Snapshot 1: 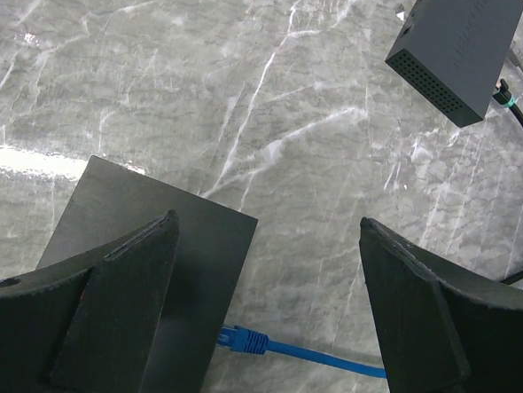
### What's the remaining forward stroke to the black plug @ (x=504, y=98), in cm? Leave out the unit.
19.7

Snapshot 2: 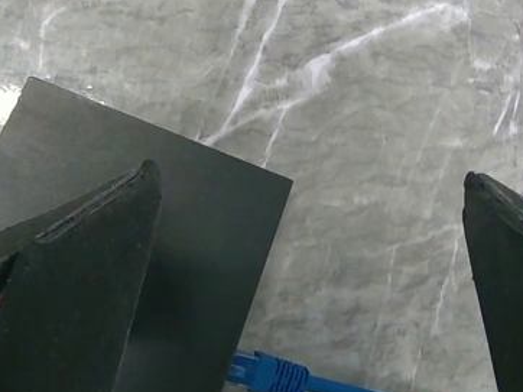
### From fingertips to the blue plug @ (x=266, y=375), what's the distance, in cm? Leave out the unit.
9.9

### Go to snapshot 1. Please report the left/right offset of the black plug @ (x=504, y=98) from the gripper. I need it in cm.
21.9 to the right

